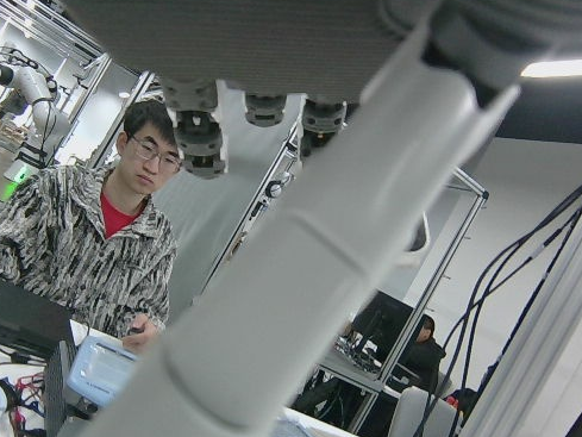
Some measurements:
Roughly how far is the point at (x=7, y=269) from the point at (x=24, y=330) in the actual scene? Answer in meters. Approximately 0.499 meters.
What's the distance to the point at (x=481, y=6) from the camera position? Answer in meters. Close to 0.069 meters.
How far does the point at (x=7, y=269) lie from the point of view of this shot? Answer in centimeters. Around 131.0 centimeters.
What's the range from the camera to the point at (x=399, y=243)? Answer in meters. That's 0.069 meters.
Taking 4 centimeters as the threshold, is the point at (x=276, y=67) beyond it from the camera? Yes.
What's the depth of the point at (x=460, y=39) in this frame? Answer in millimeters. The depth is 72 millimeters.
